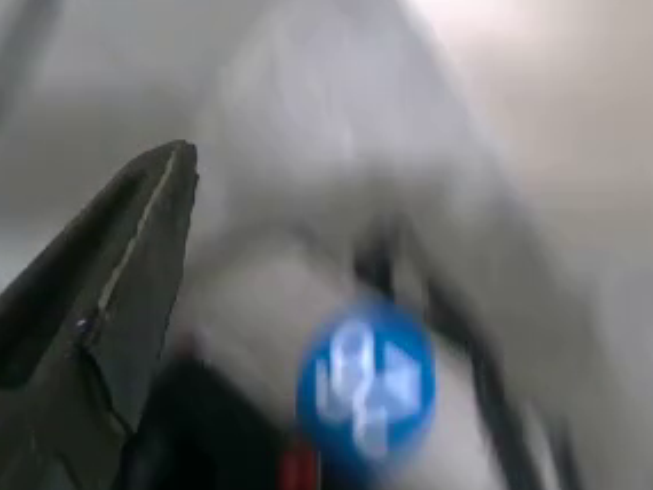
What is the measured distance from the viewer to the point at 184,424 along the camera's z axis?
685mm

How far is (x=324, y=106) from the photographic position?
83.7 cm

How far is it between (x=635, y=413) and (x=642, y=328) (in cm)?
7.3

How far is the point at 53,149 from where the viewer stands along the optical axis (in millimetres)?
782

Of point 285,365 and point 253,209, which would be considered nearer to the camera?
point 285,365

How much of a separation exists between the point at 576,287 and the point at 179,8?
47.9cm

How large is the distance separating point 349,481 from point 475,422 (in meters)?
0.110

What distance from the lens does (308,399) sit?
0.626 m

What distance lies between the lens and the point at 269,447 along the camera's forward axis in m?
0.643

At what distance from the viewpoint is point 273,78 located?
87.5 cm

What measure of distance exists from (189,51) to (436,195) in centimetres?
30.6

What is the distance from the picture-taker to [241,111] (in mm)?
889

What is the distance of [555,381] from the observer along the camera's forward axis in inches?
26.57

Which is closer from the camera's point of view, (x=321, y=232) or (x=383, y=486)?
(x=383, y=486)

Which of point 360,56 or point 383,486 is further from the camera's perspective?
point 360,56

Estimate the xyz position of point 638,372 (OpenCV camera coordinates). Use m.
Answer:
(0.273, 0.112, 0.636)

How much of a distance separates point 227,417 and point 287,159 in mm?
311

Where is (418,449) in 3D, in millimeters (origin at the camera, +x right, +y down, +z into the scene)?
(72, 155, 580)

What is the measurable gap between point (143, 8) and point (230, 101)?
0.173m

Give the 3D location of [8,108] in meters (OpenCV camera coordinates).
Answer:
(-0.288, -0.127, 0.723)

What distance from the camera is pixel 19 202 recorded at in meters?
0.796
